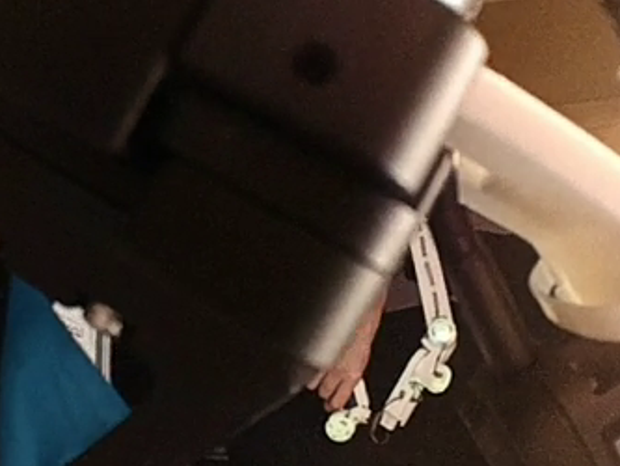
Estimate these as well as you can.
pixel (x=166, y=323) depth value - 69 mm
depth of pixel (x=21, y=319) - 92 mm
pixel (x=282, y=334) depth value - 67 mm
range to pixel (x=123, y=207) - 70 mm
dist pixel (x=21, y=319) to pixel (x=0, y=301) - 5 mm
pixel (x=293, y=360) depth from viewpoint - 67 mm
